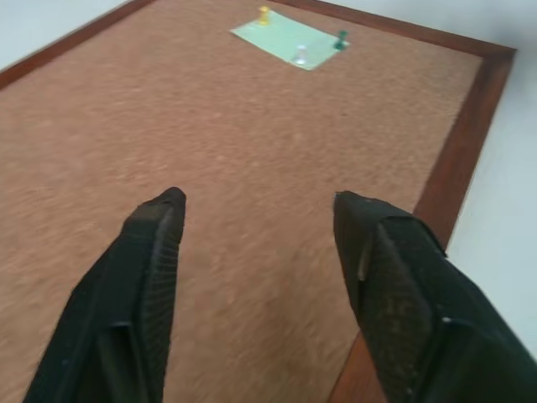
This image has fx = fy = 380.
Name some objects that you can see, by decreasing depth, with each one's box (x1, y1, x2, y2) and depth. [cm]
- yellow push pin: [259, 6, 270, 25]; 31.0 cm
- green paper note: [232, 11, 340, 70]; 29.2 cm
- green push pin: [334, 30, 347, 51]; 28.1 cm
- clear push pin: [293, 45, 306, 65]; 27.1 cm

